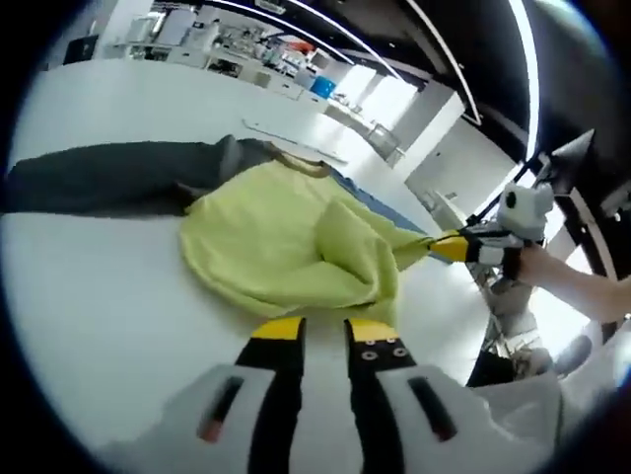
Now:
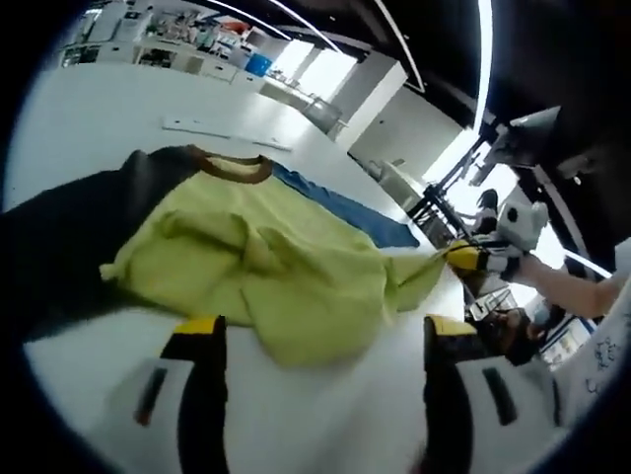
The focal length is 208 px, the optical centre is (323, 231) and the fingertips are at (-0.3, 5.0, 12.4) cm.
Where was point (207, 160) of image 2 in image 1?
[281, 154]
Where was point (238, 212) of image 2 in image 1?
[300, 194]
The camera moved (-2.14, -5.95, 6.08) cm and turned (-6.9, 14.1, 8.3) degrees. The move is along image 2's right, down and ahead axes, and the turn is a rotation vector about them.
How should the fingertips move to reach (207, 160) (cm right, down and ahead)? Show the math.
In image 1: (281, 154)
Lens distortion: too large to triangulate
Estimated depth ≈ 22.2 cm
Right of the camera ≈ -14.7 cm
Down from the camera ≈ -9.0 cm
From the fingertips = (right, down, depth) - fingertips = (-14.7, -9.0, 22.2) - (-0.3, 5.0, 12.4) = (-14.4, -14.0, 9.8) cm
Between the fingers? no
